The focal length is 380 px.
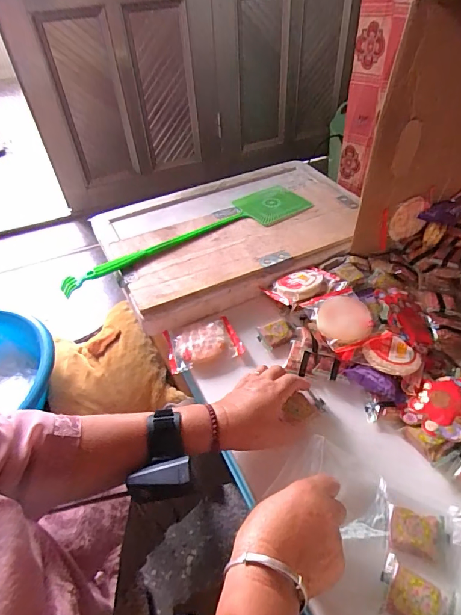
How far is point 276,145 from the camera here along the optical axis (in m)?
1.98

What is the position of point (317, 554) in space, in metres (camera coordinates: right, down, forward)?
(0.070, 0.199, 0.309)

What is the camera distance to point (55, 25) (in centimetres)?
155.1

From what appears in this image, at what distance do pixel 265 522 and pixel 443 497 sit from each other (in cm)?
23.4

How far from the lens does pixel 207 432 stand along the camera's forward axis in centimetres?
41.4

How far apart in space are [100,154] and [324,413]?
68.13 inches

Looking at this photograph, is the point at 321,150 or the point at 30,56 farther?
the point at 321,150

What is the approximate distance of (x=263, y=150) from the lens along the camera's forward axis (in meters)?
1.97

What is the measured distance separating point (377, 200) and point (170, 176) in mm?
1413

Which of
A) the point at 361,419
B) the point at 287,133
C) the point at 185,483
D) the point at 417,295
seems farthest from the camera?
the point at 287,133

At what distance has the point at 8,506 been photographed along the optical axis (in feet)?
0.93

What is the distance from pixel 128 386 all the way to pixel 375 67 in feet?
3.21

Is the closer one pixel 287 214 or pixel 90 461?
pixel 90 461

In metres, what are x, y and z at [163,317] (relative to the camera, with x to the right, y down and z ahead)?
(-0.107, 0.016, 0.614)

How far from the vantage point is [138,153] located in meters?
1.83

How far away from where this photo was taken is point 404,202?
0.68 metres

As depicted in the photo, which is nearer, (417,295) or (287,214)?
(417,295)

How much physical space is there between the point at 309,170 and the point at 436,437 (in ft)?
2.32

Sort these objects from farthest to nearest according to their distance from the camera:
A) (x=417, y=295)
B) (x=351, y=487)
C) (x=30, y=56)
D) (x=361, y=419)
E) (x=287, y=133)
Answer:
1. (x=287, y=133)
2. (x=30, y=56)
3. (x=417, y=295)
4. (x=361, y=419)
5. (x=351, y=487)

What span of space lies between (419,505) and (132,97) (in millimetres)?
1902

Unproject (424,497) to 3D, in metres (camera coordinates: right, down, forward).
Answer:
(0.217, 0.212, 0.428)

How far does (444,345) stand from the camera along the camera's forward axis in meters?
0.56

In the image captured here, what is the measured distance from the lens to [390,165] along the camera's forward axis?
2.086 feet
